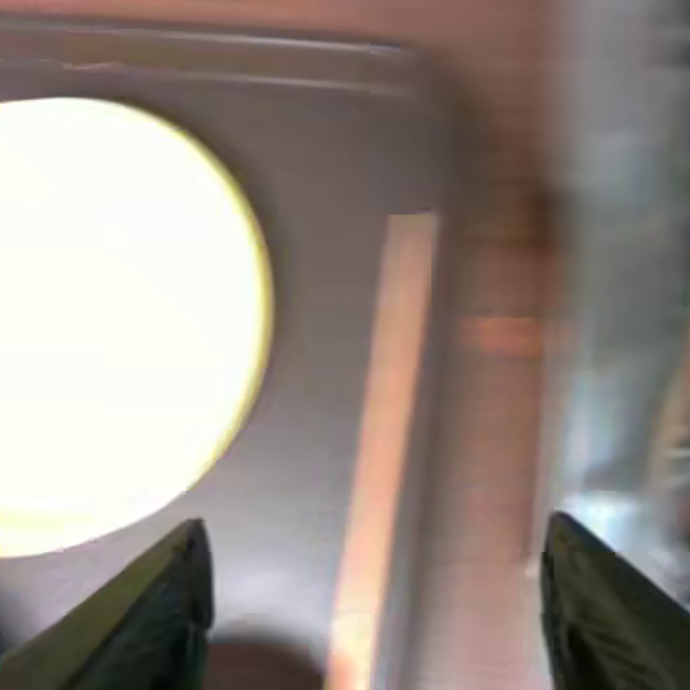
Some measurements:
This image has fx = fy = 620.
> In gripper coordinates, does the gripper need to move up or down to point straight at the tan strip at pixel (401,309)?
Down
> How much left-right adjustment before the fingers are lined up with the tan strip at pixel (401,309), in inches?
0.6 inches to the right
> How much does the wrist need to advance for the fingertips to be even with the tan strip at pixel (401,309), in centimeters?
About 17.2 centimeters
